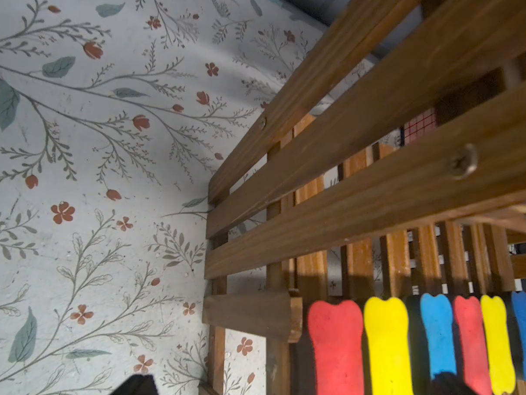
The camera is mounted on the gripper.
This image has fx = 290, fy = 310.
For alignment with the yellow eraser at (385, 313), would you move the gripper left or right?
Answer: The answer is right.
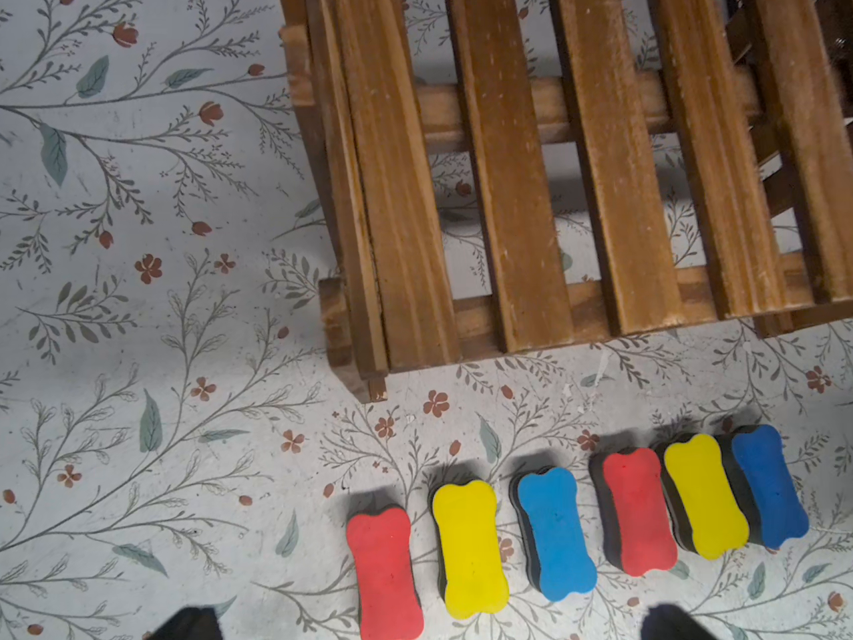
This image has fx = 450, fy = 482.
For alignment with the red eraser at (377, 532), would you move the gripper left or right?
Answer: The answer is left.
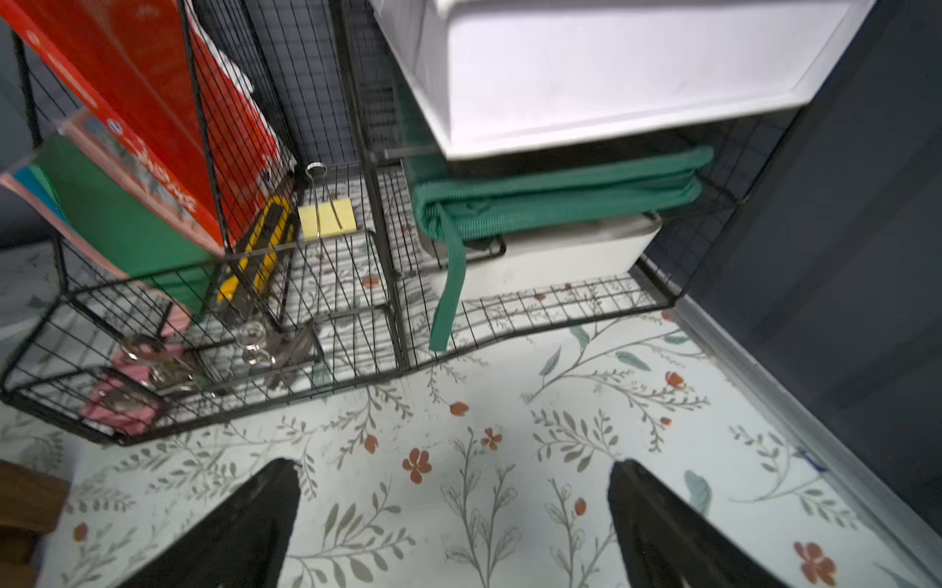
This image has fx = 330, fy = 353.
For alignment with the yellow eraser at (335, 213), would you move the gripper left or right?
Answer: The answer is left.
